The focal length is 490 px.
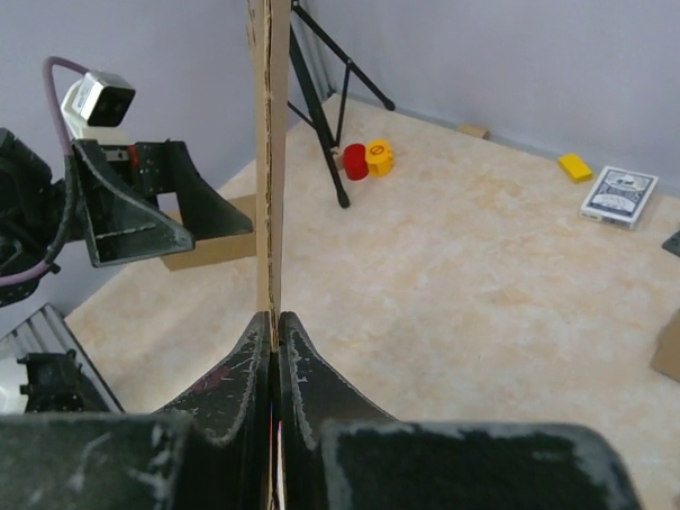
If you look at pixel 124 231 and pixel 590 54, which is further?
pixel 590 54

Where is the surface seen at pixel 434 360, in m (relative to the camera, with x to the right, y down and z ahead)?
(0.113, 0.128, 0.609)

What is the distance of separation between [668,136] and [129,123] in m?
0.79

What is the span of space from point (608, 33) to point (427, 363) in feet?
1.50

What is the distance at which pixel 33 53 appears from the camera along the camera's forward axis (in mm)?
649

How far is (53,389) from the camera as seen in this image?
1.763ft

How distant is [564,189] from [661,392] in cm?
31.1

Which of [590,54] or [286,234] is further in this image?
[286,234]

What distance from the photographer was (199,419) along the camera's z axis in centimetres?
6.8

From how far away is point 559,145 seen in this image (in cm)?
78.2

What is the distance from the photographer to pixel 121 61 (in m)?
0.74

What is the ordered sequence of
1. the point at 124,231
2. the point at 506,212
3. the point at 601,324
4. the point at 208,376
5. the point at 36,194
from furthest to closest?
1. the point at 506,212
2. the point at 601,324
3. the point at 36,194
4. the point at 124,231
5. the point at 208,376

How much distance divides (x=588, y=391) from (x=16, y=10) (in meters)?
0.85

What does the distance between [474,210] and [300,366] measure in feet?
2.25

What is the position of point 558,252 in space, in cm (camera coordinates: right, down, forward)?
(28.4, -0.4, 66.8)

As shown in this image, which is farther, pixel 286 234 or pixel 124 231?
pixel 286 234

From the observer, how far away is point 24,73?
2.131 ft

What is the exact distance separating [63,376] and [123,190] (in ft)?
1.07

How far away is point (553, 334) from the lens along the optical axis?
59.8 cm

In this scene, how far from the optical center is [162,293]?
0.79m

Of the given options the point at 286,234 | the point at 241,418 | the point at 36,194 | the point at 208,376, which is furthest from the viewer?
the point at 286,234

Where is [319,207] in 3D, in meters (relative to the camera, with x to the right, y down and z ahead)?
(-0.037, -0.081, 0.831)

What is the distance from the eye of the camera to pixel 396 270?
708 mm
